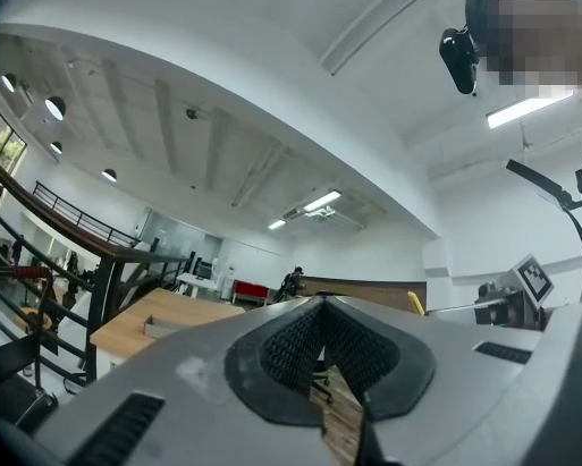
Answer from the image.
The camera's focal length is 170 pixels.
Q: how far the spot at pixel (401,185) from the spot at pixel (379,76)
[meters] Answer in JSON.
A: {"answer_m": 1.48}
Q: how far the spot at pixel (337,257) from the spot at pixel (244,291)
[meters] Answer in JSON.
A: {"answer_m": 3.22}
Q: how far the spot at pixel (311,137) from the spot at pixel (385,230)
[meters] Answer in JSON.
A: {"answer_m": 3.37}
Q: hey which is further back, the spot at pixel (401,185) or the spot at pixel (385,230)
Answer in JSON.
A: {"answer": "spot at pixel (385,230)"}
